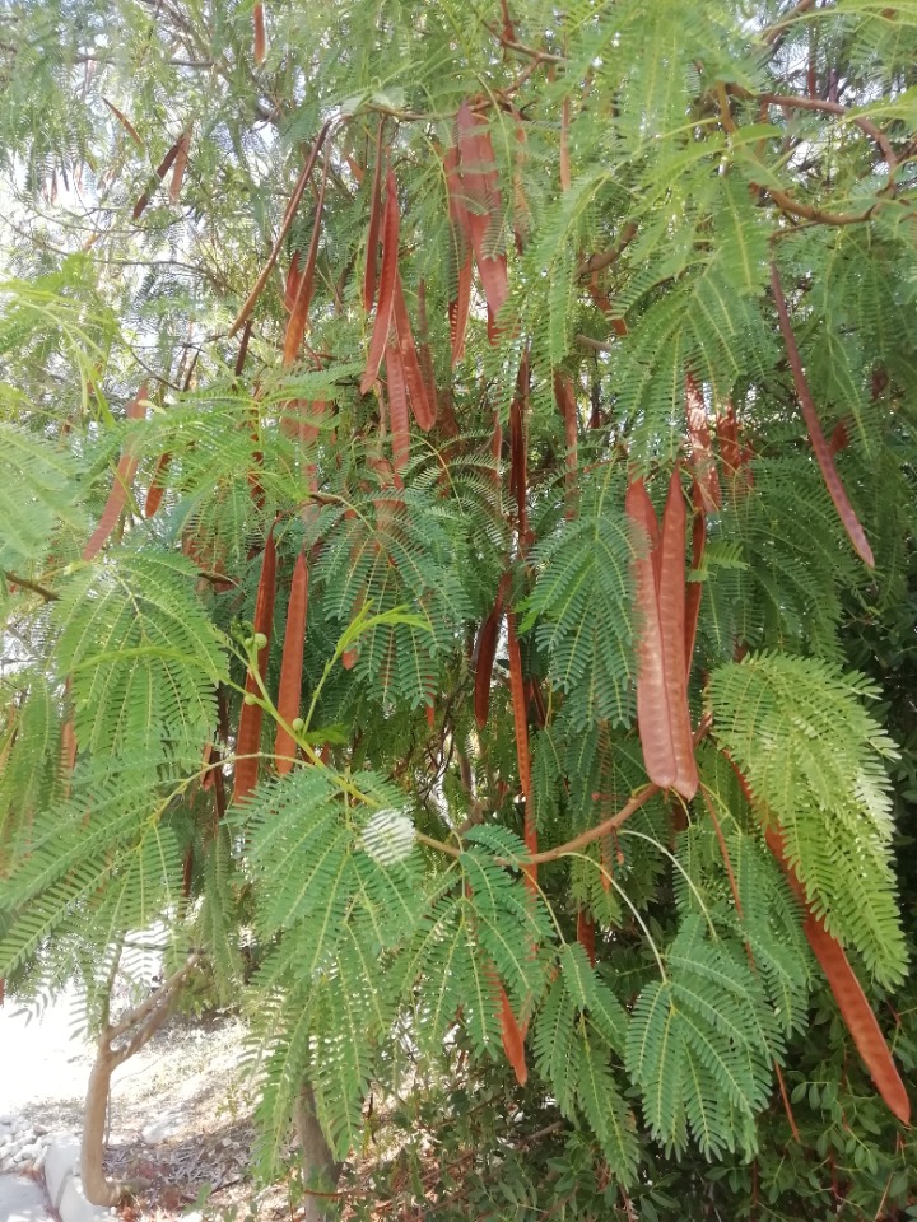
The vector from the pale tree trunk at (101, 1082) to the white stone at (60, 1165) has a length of 0.6 metres.
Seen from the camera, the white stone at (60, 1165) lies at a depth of 3.3 metres.
